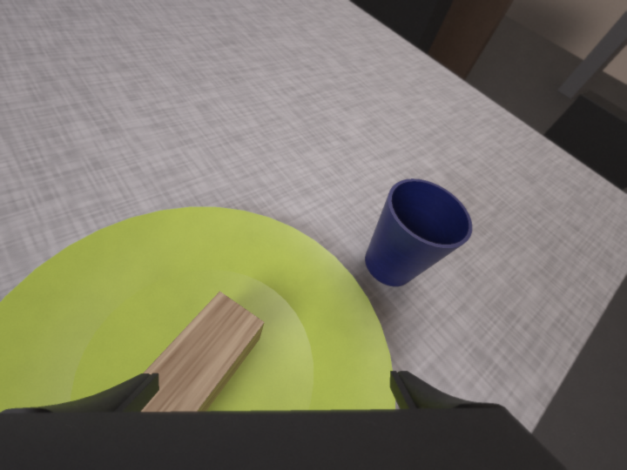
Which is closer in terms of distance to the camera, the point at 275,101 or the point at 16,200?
the point at 16,200

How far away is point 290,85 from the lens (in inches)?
18.56

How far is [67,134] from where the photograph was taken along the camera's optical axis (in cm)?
32.4

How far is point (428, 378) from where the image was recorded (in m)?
0.259

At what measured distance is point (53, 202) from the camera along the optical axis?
0.907 feet

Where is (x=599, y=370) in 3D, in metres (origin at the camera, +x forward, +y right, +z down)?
(1.179, 1.028, 0.487)

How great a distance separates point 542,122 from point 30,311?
9.500ft

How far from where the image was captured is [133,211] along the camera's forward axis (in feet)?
0.948

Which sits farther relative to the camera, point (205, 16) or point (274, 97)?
point (205, 16)

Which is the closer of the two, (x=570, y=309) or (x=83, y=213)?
(x=83, y=213)

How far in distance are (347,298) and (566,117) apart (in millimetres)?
1961

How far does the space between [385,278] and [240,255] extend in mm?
129

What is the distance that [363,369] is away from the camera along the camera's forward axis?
238mm

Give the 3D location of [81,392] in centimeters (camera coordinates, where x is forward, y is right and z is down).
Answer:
(20.0, -14.2, 9.6)

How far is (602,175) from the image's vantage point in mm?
1626

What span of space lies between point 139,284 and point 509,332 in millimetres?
321

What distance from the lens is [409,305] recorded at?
29.6 cm
